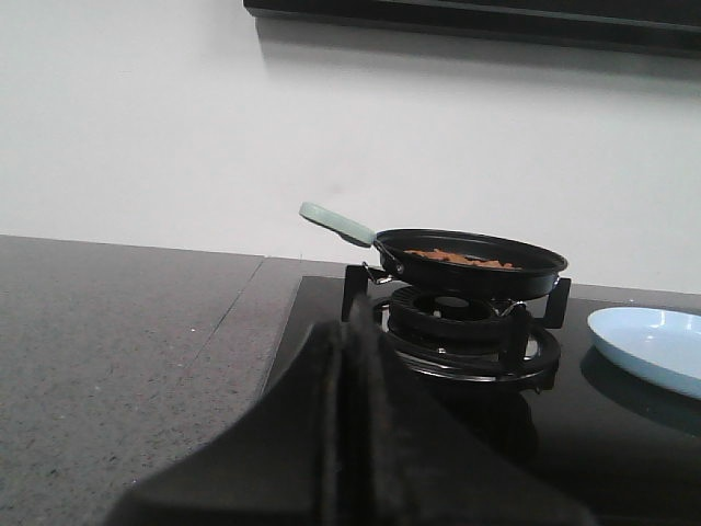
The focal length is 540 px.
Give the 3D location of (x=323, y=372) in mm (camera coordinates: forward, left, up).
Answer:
(98, 5, -24)

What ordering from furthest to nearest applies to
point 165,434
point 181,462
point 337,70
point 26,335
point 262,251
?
point 262,251
point 337,70
point 26,335
point 165,434
point 181,462

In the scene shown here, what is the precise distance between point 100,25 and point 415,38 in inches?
15.71

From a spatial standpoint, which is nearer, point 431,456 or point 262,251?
point 431,456

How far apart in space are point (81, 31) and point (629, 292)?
0.80 meters

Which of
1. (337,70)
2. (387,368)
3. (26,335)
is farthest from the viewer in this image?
(337,70)

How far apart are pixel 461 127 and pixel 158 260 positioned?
0.43 m

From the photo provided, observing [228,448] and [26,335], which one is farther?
[26,335]

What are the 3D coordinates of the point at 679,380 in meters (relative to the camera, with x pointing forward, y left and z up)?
(0.384, -0.233, -0.101)

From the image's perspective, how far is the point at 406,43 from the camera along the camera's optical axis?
0.69 m

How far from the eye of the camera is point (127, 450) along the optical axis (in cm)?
29.5

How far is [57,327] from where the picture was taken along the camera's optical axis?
456mm

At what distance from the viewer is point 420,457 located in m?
0.07

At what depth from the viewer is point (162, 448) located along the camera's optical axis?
0.30 metres

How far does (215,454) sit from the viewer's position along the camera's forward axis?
6.6 cm

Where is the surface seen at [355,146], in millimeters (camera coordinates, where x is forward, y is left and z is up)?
(719, -5, 124)

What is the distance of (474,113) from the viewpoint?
2.333 feet

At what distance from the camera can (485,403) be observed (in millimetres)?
374

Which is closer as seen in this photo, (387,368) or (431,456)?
(431,456)

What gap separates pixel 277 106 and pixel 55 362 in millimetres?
427

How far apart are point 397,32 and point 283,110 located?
6.94 inches

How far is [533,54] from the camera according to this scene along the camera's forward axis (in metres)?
0.69

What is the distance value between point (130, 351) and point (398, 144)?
436 millimetres
